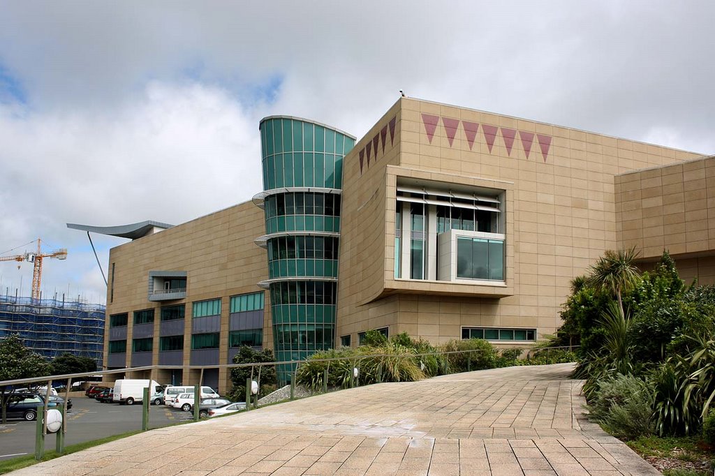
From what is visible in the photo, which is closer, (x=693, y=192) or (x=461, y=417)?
(x=461, y=417)

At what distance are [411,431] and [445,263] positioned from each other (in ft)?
79.6

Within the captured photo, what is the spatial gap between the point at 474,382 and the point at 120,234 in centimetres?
6322

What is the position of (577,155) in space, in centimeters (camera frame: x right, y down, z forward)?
(1295, -488, 3981)

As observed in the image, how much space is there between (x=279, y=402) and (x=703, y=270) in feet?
97.9

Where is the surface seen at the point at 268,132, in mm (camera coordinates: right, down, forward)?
(-6266, -7396, 47531)

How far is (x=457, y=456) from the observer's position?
29.8 feet

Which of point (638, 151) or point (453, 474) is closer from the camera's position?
point (453, 474)

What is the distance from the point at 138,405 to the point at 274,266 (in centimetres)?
3510

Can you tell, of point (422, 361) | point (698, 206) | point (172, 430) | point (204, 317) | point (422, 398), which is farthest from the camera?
point (204, 317)

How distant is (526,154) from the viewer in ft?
126

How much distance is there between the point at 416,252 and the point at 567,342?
28.8 feet

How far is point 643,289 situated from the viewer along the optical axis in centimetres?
2134

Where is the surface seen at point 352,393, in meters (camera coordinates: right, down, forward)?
(-0.12, 4.22, 18.33)

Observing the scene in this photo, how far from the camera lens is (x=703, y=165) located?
36906mm

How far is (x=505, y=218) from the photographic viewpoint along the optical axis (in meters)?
36.0

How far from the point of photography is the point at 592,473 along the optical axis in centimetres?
796

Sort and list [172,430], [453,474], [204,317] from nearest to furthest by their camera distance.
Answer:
[453,474] < [172,430] < [204,317]

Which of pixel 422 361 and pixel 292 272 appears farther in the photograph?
pixel 292 272

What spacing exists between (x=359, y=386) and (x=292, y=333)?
2573cm

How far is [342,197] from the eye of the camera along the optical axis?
45.8m

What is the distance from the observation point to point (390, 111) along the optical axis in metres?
37.5

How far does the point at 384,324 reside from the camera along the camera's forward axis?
3659cm
